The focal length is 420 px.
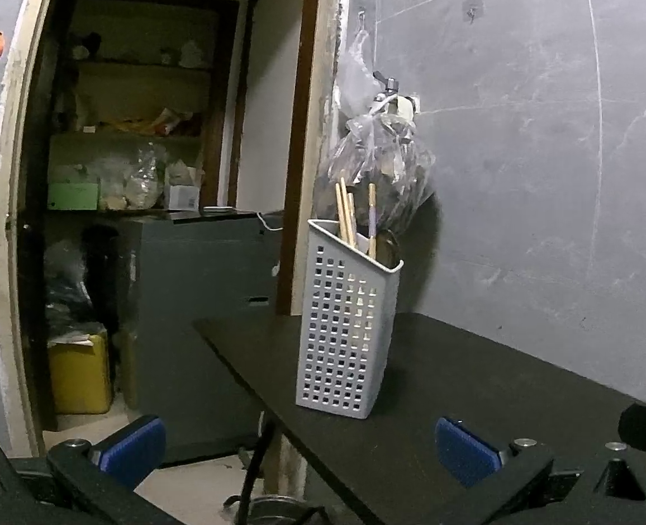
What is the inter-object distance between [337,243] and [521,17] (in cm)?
65.1

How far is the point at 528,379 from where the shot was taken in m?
0.519

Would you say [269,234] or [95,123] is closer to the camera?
[269,234]

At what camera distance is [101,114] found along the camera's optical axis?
1768 mm

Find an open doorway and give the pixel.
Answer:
[162,183]

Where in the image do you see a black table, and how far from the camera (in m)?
(490, 407), 0.422 m

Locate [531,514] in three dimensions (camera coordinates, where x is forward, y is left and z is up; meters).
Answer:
(0.058, -0.038, -0.043)

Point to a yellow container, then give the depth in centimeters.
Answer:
(80, 373), 146.5 centimeters

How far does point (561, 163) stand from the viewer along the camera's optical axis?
598 millimetres

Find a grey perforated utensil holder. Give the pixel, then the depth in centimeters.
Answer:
[348, 323], 36.6 centimeters

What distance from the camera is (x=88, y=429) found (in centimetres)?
141.5

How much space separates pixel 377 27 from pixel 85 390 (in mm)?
1688

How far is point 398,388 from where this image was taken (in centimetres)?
45.4

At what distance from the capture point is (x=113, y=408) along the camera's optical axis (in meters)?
1.601

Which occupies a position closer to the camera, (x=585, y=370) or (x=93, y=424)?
(x=585, y=370)

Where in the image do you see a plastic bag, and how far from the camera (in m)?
(380, 167), 0.735 m

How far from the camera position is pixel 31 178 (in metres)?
1.266

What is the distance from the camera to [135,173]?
1.916 m

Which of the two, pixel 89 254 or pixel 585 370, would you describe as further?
pixel 89 254

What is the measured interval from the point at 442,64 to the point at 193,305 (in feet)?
3.224

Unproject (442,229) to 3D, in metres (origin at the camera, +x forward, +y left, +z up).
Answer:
(0.833, -0.243, 0.071)

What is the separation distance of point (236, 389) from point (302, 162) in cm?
82.4
